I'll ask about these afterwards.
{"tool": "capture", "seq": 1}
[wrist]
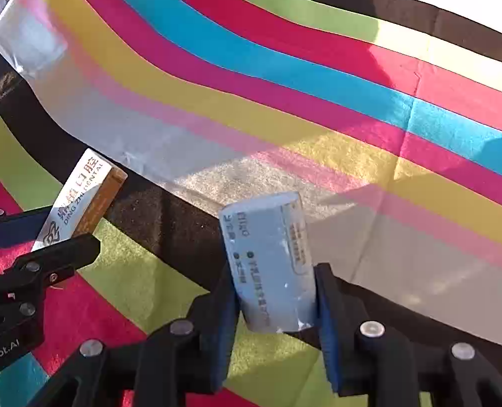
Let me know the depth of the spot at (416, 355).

6.8cm.

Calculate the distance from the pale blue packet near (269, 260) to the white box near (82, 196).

12.0cm.

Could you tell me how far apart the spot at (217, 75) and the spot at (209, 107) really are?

6.1cm.

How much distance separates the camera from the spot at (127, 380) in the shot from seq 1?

6.9cm.

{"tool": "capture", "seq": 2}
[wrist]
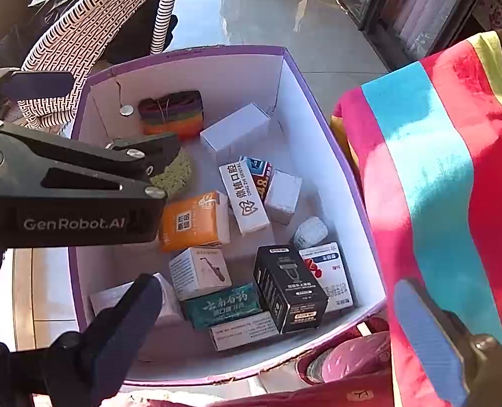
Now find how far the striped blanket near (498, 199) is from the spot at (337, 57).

116.0cm.

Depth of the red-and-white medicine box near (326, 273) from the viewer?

28.4cm.

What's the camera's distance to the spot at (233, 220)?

31.1cm.

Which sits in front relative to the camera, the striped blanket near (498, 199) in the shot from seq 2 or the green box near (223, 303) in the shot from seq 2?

The striped blanket.

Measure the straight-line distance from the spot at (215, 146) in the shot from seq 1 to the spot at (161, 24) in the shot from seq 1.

21.5cm.

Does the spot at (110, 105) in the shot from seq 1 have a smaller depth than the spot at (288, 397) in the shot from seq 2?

No.

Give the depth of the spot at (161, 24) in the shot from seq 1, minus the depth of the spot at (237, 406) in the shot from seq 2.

11.6cm.

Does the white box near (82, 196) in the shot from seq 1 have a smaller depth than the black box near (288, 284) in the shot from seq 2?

Yes.

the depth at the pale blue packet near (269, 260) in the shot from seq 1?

9.6cm.

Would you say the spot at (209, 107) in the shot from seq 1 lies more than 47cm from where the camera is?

No.

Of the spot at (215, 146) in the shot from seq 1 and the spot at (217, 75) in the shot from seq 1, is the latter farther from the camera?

Yes.

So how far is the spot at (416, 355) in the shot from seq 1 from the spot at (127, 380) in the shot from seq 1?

7.8cm.

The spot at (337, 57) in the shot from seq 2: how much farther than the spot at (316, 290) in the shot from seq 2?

92.3cm.

